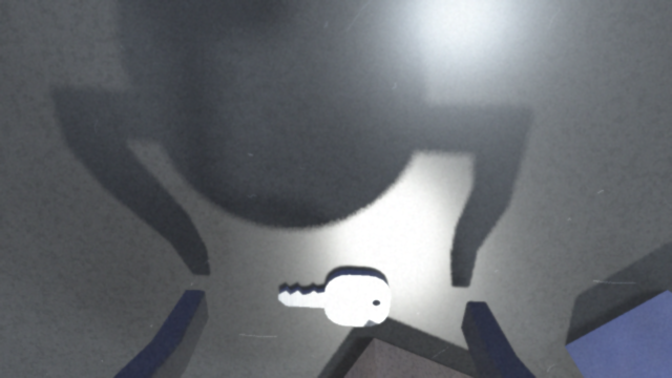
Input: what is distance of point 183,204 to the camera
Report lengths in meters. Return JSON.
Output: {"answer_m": 0.145}
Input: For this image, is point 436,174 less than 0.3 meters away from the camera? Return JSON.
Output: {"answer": true}
